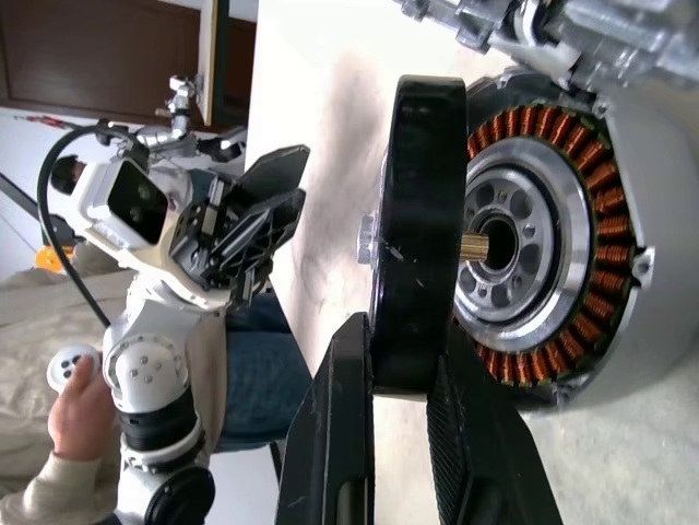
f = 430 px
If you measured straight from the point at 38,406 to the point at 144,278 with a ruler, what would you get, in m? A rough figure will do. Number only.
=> 0.62
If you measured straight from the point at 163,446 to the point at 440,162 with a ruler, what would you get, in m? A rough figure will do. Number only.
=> 0.34
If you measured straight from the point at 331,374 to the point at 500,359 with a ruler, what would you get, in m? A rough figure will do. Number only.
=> 0.08
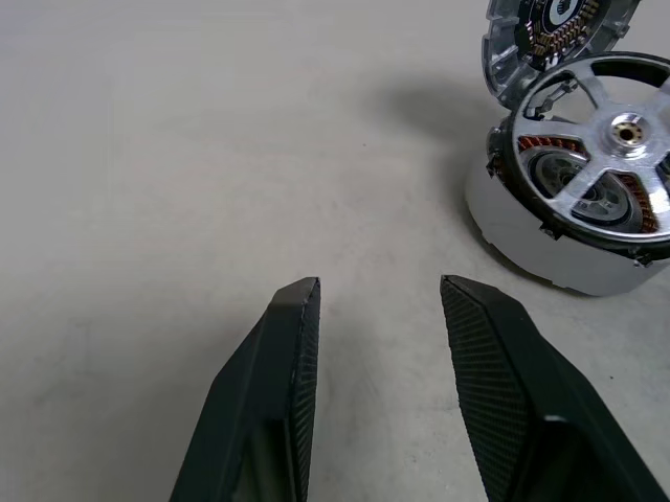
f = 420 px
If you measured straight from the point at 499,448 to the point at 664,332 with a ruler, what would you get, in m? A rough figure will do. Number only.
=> 0.12
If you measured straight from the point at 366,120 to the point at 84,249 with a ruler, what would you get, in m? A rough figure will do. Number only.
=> 0.13
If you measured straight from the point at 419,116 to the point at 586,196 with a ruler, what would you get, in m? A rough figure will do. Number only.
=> 0.09
